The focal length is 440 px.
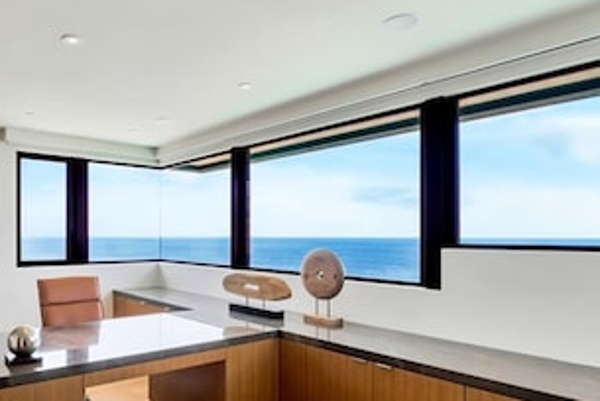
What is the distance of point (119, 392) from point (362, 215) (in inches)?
112

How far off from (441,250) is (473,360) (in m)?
0.73

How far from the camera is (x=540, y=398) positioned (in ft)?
6.71

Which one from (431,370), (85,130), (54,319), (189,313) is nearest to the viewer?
(431,370)

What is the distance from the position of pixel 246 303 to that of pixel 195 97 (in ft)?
5.90

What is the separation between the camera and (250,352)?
271cm

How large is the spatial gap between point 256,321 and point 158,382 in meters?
0.86

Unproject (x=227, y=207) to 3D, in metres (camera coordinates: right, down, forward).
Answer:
(-0.80, 0.08, 4.54)

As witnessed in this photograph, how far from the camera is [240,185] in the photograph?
444cm

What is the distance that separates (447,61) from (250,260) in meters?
2.39

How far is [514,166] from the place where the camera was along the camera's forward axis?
116 inches

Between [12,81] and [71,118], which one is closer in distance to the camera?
[12,81]

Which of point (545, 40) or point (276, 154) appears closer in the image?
point (545, 40)

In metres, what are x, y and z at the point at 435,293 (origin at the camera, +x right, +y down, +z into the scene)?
(0.75, 0.59, 3.00)

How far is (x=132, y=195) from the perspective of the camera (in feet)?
16.5

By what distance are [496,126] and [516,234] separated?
649 mm

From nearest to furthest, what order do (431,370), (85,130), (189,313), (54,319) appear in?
(431,370) → (54,319) → (189,313) → (85,130)

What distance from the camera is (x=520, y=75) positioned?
2.75 metres

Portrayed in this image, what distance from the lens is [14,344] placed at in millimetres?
1763

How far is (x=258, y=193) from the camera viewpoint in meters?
4.40

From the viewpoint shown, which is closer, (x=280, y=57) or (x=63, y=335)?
(x=63, y=335)

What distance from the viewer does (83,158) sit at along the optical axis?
4.40 m

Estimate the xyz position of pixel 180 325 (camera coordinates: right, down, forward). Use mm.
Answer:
(-830, 856, 2844)
